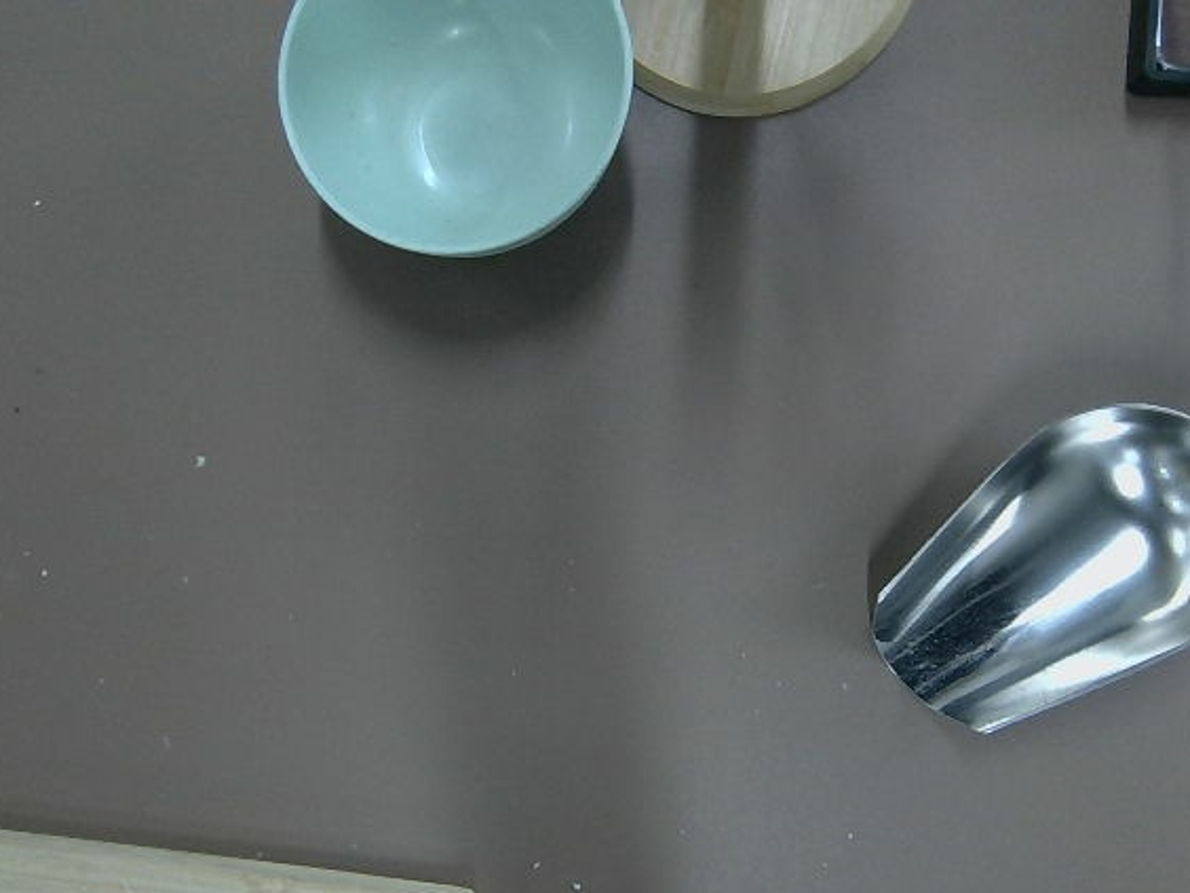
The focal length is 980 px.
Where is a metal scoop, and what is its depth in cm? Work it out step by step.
Pixel: (1112, 543)
Edge pixels: (1051, 427), (1159, 657)
Apparent size = √((1159 − 1051)² + (657 − 427)²) = 254 px
Physical size ≈ 9.5 cm
Depth = focal length × physical size / apparent size = 980 × 9.5 / 254 = 36.7 cm
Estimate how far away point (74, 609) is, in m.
0.428
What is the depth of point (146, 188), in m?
0.425
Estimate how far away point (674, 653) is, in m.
0.408
